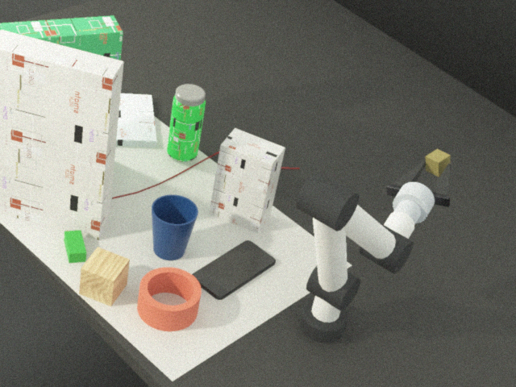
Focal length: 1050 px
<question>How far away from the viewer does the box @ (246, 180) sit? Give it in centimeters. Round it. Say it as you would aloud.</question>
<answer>one hundred eighty-six centimetres</answer>
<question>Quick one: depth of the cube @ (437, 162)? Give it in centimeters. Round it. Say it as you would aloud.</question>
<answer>one hundred eighty-six centimetres</answer>
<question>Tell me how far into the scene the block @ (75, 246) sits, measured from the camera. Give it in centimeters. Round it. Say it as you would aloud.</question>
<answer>one hundred seventy-eight centimetres</answer>
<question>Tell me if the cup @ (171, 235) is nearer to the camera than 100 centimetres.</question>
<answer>no</answer>
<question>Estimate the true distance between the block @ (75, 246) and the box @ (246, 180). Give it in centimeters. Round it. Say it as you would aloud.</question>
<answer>thirty-two centimetres</answer>
